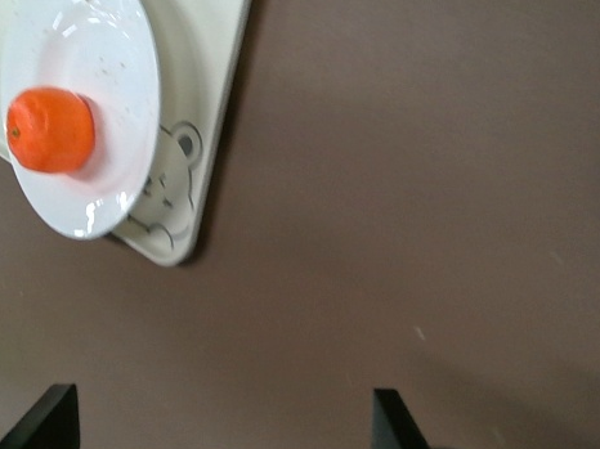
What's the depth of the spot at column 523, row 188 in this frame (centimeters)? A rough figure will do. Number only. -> 25
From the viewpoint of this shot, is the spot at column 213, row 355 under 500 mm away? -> Yes
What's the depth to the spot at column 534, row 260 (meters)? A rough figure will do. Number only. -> 0.25
